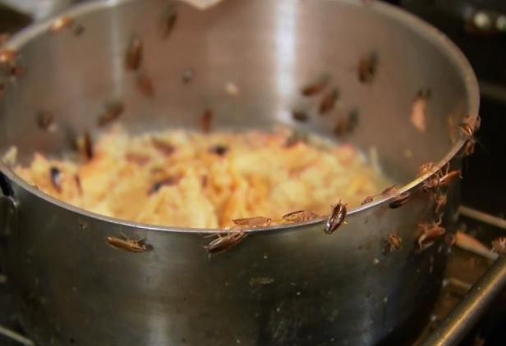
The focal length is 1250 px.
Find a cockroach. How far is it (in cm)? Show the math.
Location: (129, 244)
Edges: (106, 239), (152, 248)
Span in the image = √((152 - 106)² + (248 - 239)²) = 47 px
True span ≈ 1.5 cm
Distance = focal length × true span / span in the image = 1250 × 1.5 / 47 = 39.9 cm
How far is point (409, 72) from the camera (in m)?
0.533
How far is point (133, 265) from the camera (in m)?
0.406
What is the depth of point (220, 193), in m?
0.540
